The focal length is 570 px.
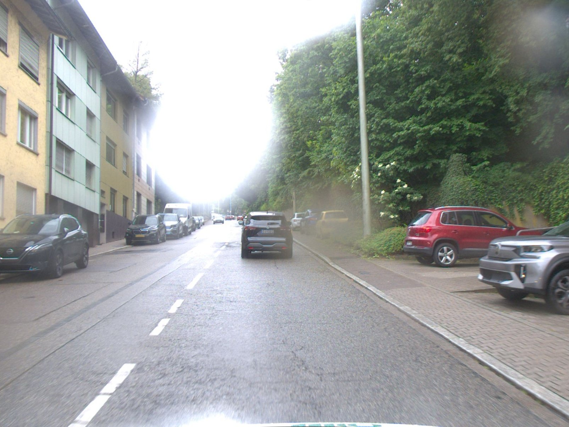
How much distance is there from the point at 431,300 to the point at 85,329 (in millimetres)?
5763

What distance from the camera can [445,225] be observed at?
16.1m

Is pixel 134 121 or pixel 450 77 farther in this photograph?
pixel 134 121

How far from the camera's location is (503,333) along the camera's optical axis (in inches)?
281

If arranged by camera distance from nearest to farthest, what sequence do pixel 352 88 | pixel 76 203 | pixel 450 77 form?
pixel 450 77
pixel 352 88
pixel 76 203

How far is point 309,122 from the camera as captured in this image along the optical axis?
5045 centimetres

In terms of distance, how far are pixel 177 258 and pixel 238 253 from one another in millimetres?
2880

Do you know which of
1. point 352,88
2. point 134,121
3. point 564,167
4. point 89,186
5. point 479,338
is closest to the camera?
point 479,338

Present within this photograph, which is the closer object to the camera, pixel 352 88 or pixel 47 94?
pixel 352 88

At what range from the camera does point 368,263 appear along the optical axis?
58.4ft

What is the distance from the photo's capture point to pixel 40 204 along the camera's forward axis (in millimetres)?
23139

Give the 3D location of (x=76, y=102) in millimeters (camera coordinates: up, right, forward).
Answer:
(5088, -9975, 28019)

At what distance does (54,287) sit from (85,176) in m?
17.2

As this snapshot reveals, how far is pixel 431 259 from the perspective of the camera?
17.1 metres

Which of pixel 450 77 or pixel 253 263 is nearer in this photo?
pixel 253 263

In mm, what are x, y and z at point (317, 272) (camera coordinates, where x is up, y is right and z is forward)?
(-1560, 922, 15927)

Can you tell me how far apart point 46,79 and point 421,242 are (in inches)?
670

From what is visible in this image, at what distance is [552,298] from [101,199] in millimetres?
28034

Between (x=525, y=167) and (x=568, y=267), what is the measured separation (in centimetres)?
1156

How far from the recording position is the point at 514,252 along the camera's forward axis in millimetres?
8848

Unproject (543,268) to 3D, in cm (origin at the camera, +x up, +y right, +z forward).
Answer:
(-78, 385, 839)

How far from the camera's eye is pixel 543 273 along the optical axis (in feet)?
27.5

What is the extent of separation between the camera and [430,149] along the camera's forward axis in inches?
806
